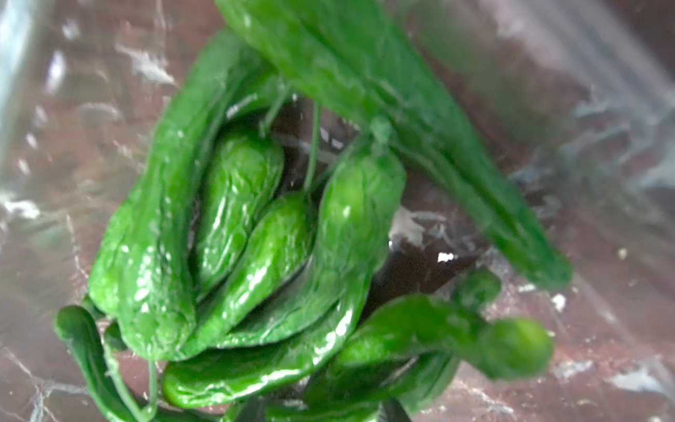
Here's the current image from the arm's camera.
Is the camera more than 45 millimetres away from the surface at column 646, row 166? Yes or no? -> yes
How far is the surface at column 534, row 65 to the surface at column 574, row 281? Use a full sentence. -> The segment joining the surface at column 534, row 65 and the surface at column 574, row 281 has a length of 60 millimetres.
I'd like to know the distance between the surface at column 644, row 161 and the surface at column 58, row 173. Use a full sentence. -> The surface at column 644, row 161 and the surface at column 58, row 173 are 184 millimetres apart.
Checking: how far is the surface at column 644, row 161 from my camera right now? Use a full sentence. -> The z-distance from the camera to the surface at column 644, row 161 is 93 millimetres.
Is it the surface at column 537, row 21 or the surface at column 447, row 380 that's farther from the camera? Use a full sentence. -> When the surface at column 537, row 21 and the surface at column 447, row 380 are compared by camera distance, the farther is the surface at column 447, row 380.
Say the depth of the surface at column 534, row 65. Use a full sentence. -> Seen from the camera, the surface at column 534, row 65 lies at a depth of 89 millimetres.
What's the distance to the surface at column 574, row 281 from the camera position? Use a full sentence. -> The range from the camera to the surface at column 574, row 281 is 108 millimetres.
